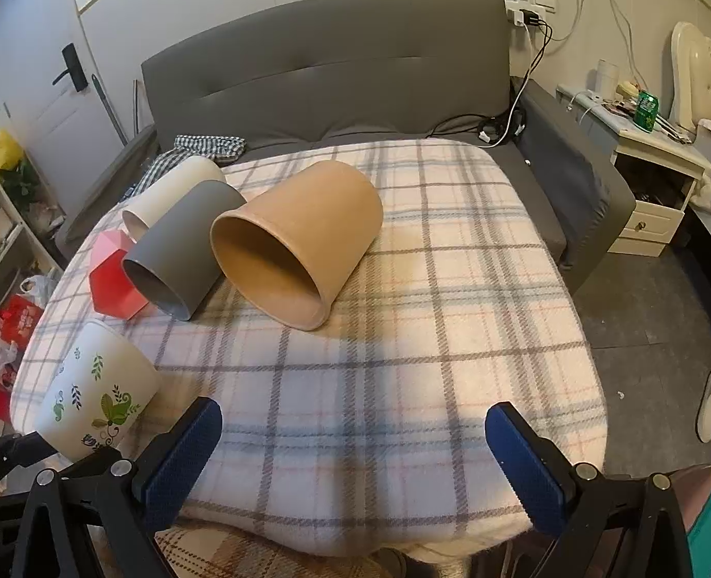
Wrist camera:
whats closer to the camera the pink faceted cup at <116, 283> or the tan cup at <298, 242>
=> the tan cup
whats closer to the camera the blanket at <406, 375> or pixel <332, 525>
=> pixel <332, 525>
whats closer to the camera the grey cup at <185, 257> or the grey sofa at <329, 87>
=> the grey cup
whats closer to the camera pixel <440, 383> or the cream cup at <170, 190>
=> pixel <440, 383>
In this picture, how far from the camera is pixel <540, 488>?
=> 61 mm
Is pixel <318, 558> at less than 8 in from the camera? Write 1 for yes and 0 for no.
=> 1
